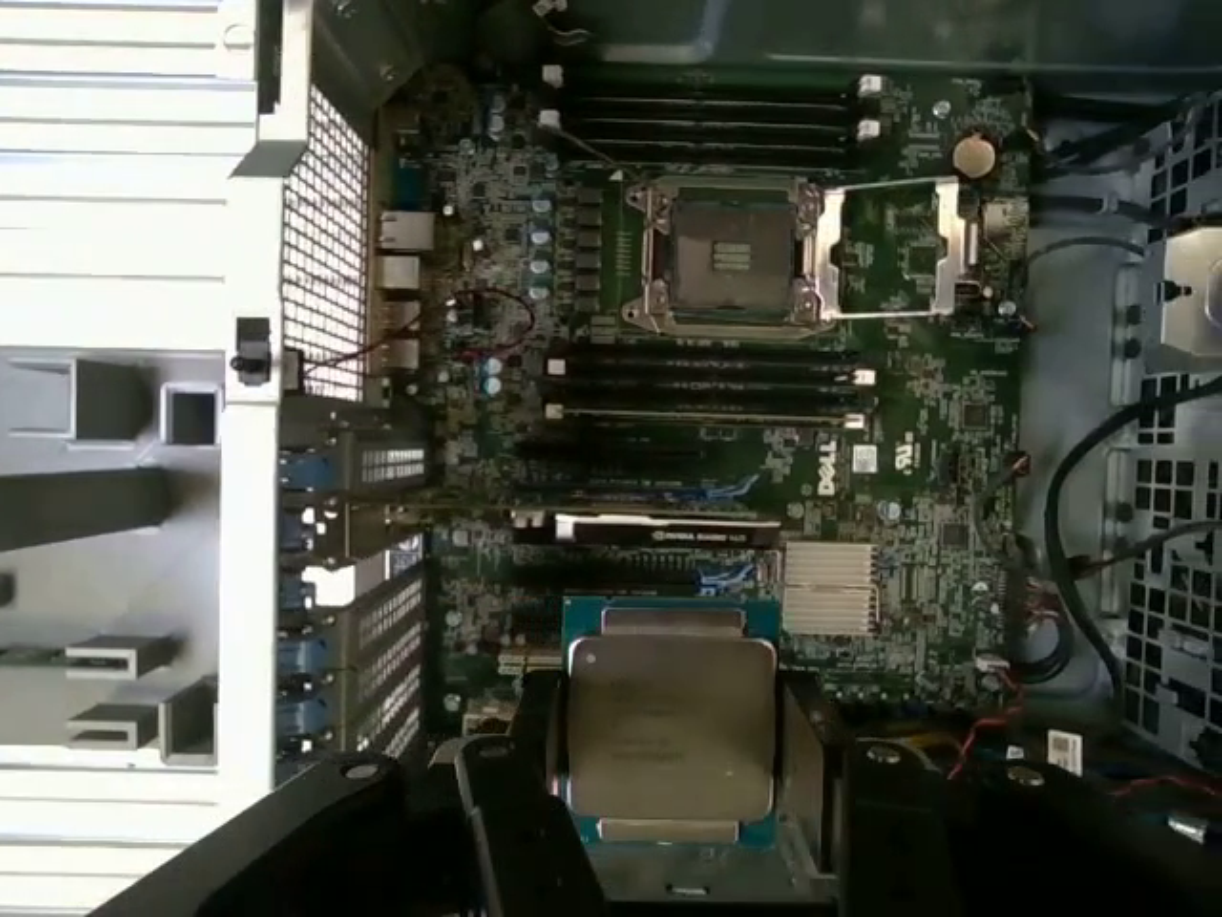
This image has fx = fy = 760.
* **the heatsink @ x=827, y=585 width:** 44 millimetres.
* **the heatsink @ x=827, y=585 depth:** 364 millimetres.
* **the heatsink @ x=827, y=585 → the cpu @ x=673, y=726 length:** 227 millimetres.
